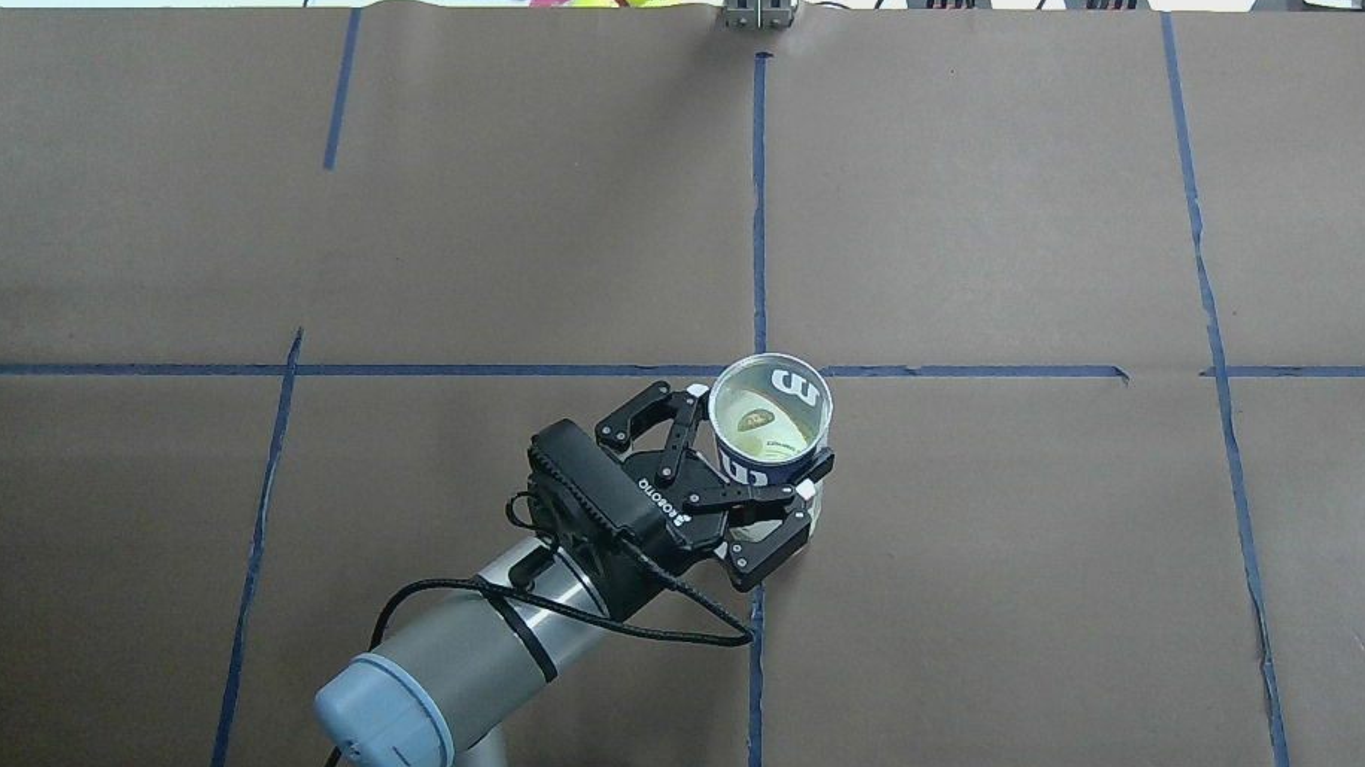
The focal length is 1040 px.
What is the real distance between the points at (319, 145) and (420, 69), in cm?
12.3
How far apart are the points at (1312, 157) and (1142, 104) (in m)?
0.164
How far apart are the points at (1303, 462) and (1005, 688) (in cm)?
32.3
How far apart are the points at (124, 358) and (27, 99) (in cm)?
31.8
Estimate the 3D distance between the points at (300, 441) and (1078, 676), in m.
0.658
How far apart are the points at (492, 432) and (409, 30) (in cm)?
44.3
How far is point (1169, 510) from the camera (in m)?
0.857
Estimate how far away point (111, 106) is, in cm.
98.6
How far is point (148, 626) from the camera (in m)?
0.817
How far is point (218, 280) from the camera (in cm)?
92.8
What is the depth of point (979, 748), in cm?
78.7
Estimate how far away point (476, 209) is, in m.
0.953
